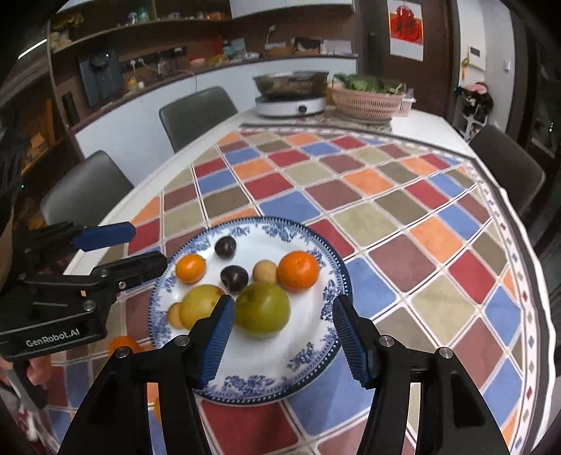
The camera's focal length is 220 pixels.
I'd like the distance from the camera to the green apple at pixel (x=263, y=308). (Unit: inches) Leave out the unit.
6.3
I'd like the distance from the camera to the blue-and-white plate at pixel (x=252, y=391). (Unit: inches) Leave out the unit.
5.6
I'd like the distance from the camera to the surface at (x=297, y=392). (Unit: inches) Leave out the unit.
5.8
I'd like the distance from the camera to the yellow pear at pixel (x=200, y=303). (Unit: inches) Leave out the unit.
6.4
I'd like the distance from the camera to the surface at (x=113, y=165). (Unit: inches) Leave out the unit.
23.5
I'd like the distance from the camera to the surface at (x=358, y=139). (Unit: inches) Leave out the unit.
18.0
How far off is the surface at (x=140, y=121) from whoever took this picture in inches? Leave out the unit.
29.6
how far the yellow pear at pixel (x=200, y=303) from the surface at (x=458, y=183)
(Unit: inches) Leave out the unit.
19.1
